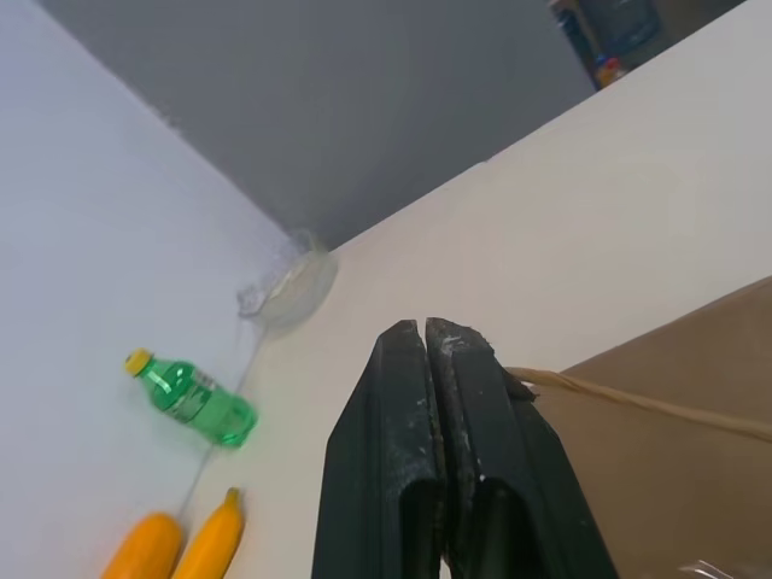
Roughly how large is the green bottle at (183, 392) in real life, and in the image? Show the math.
Physical size ≈ 15.9 cm
Edge pixels: (129, 356), (246, 434)
Apparent size = sqrt((246 - 129)^2 + (434 - 356)^2) = 141 px
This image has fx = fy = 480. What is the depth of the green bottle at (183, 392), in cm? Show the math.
Distance from the camera = focal length * physical size / apparent size = 480 * 15.9 / 141 = 54.1 cm
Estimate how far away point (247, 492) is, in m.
0.491
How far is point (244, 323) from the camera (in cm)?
72.7
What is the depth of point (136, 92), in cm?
72.2
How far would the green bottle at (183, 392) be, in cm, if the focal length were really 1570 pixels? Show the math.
Distance from the camera = focal length * physical size / apparent size = 1570 * 15.9 / 141 = 177.0 cm
